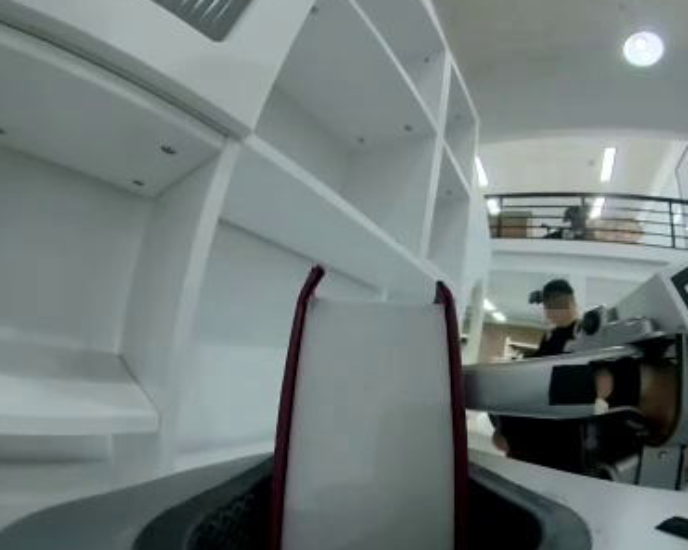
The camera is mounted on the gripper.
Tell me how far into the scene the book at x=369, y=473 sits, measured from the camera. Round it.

0.08 metres.

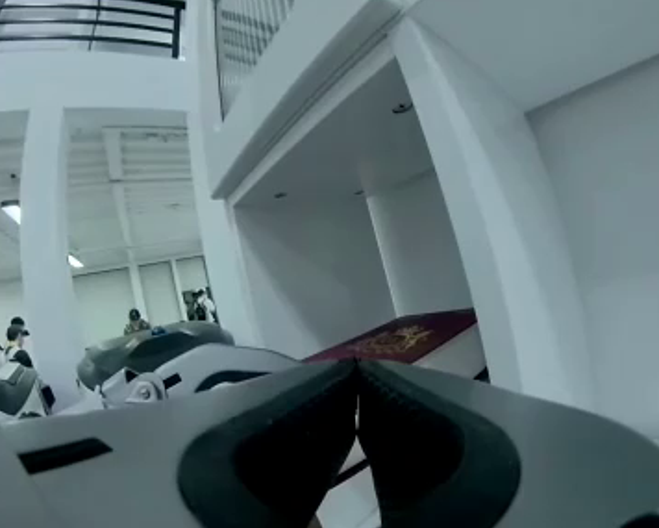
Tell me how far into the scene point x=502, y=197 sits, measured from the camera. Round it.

0.12 metres.

